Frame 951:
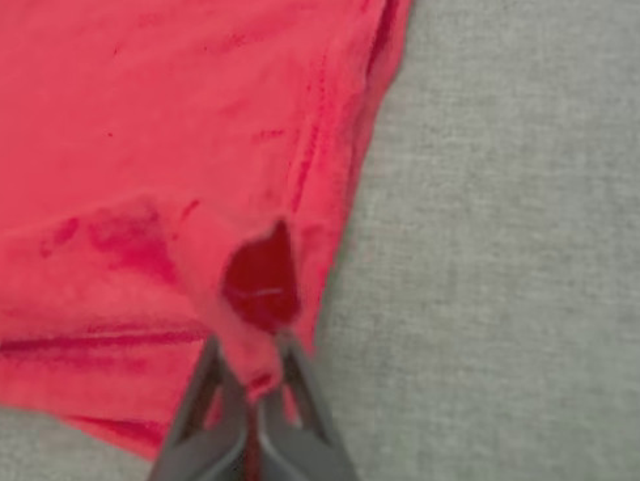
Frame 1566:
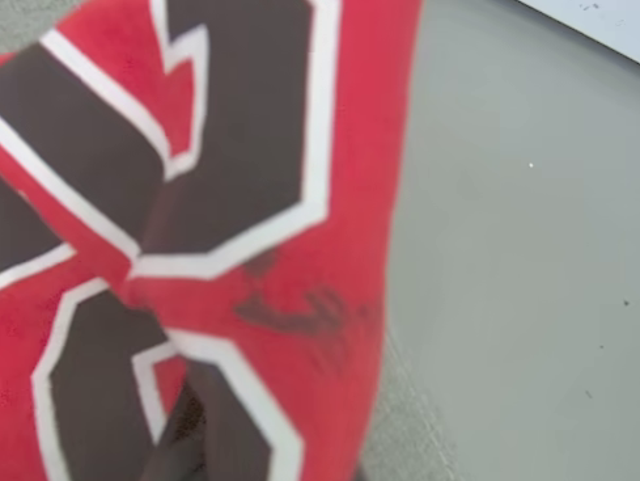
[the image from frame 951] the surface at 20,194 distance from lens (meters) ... 0.17
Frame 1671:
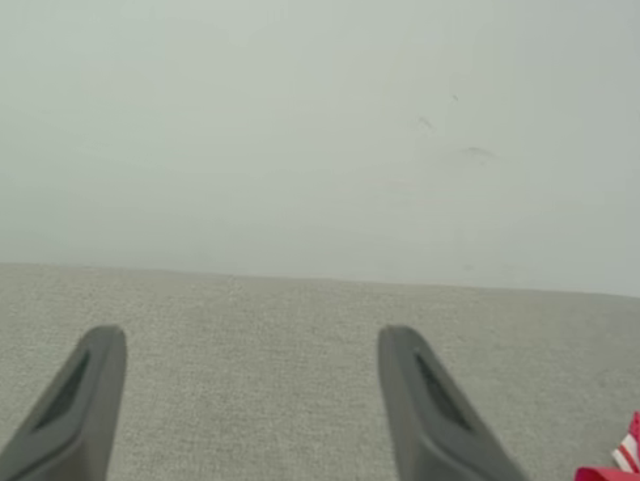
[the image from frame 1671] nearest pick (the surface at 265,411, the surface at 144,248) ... surface at 265,411
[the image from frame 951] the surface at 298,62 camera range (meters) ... 0.19
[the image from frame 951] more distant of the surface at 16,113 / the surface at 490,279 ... surface at 16,113
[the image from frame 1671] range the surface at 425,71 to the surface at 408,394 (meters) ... 0.57
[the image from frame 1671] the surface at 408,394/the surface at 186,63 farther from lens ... surface at 186,63
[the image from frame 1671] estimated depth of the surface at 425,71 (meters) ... 0.63
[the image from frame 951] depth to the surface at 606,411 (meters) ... 0.14
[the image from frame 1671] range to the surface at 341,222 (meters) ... 0.69
